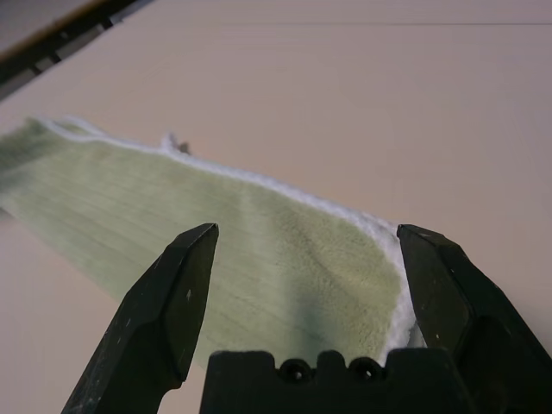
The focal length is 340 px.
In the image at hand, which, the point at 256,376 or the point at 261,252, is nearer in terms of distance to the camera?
the point at 256,376

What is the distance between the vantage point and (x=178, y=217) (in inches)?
9.51

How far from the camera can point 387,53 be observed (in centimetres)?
32.1

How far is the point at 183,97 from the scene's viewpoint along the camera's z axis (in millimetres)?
380

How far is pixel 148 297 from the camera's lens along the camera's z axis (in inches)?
3.18

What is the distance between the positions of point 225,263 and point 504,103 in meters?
0.22

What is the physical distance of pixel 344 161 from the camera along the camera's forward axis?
0.24m

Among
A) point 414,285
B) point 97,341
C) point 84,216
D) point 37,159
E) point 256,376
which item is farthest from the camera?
point 37,159

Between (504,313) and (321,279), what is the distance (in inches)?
4.52

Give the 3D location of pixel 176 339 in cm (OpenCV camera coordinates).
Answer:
(-2.4, 3.2, 8.3)

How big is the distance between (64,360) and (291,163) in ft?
0.64

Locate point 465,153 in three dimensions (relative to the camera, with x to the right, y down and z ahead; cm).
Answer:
(12.4, -3.7, 21.7)

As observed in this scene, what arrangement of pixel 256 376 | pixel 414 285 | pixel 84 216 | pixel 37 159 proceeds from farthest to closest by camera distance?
1. pixel 37 159
2. pixel 84 216
3. pixel 414 285
4. pixel 256 376

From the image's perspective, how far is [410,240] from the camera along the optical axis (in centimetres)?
11.4

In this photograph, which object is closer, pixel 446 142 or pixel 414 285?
pixel 414 285

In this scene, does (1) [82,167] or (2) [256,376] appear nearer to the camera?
(2) [256,376]

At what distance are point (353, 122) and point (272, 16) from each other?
0.29 m

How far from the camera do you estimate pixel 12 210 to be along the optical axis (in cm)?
32.7

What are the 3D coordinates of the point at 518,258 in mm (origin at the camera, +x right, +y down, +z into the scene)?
(121, 23, 166)

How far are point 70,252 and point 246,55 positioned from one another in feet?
0.96

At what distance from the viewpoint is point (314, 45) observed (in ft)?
1.23

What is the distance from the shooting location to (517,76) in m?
0.25

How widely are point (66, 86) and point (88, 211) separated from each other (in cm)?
35.4
